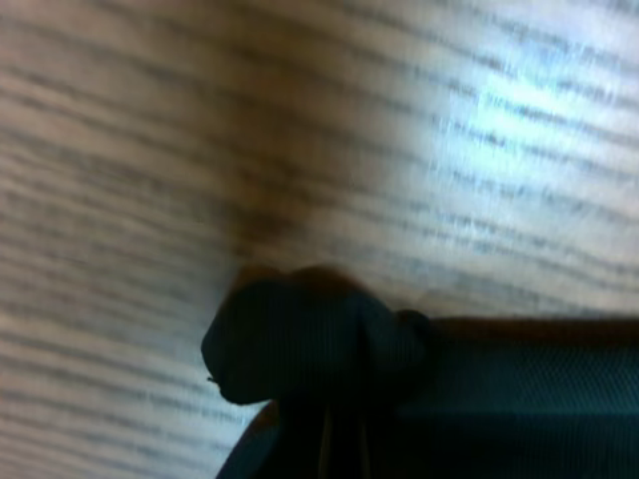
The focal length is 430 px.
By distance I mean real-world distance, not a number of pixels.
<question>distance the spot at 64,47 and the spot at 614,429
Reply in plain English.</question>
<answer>The distance of the spot at 64,47 from the spot at 614,429 is about 14.3 cm.</answer>
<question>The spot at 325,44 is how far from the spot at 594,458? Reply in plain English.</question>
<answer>The spot at 594,458 and the spot at 325,44 sit about 11.0 cm from each other.</answer>
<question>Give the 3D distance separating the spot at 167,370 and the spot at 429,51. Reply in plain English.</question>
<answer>The spot at 429,51 lies at a distance from the spot at 167,370 of about 8.9 cm.</answer>
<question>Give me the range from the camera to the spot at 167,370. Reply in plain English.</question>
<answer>From the look of it, the spot at 167,370 is 10.2 cm from the camera.</answer>
